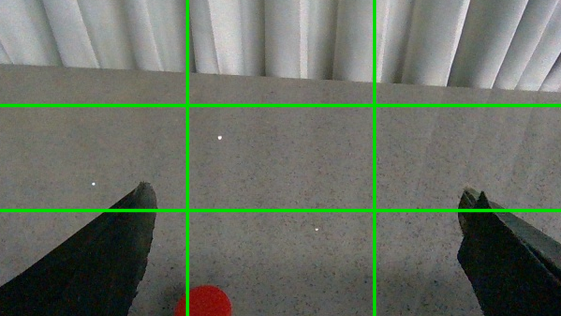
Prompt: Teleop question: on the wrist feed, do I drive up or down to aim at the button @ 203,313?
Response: Shift down, then it points at the button @ 203,313.

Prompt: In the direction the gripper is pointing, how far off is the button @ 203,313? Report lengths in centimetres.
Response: Roughly 6.8 centimetres.

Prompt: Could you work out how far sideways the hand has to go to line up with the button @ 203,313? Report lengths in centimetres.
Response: I'd say 5.2 centimetres to the left.

